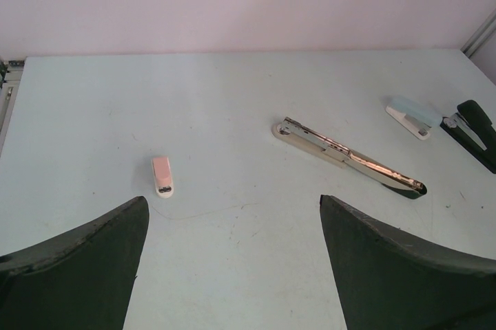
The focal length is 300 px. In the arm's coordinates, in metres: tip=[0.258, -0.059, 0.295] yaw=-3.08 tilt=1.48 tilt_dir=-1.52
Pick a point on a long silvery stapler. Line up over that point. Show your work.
Long silvery stapler: at (289, 130)
Going straight down, the gripper lands at: (210, 303)
Gap right in the image ≈ 0.130 m
Gap up in the image ≈ 0.294 m
Image right, in the arm's axes = (cos(yaw), sin(yaw)) = (cos(-3.08), sin(-3.08)) = (-0.998, -0.062)
Image up, in the arm's axes = (-sin(yaw), cos(yaw)) = (0.062, -0.998)
Move = gap right · image right + gap up · image up = 0.130 · (-0.998, -0.062) + 0.294 · (0.062, -0.998) = (-0.112, -0.301) m
Goal = tip + move = (0.258, -0.059) + (-0.112, -0.301) = (0.146, -0.360) m
Length of the move = √((-0.112)² + (-0.301)²) = 0.321 m
Lined up before moving (within 0.02 m)? 0.321 ≥ 0.02, so no
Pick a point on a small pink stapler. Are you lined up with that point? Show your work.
Small pink stapler: at (161, 166)
Going straight down, the gripper lands at: (210, 303)
Gap right in the image ≈ -0.086 m
Gap up in the image ≈ 0.185 m
Image right, in the arm's axes = (cos(yaw), sin(yaw)) = (cos(-3.08), sin(-3.08)) = (-0.998, -0.062)
Image up, in the arm's axes = (-sin(yaw), cos(yaw)) = (0.062, -0.998)
Move = gap right · image right + gap up · image up = -0.086 · (-0.998, -0.062) + 0.185 · (0.062, -0.998) = (0.097, -0.179) m
Goal = tip + move = (0.258, -0.059) + (0.097, -0.179) = (0.355, -0.238) m
Length of the move = √(0.097² + (-0.179)²) = 0.204 m
Lined up (within 0.02 m)? 0.204 ≥ 0.02, so no
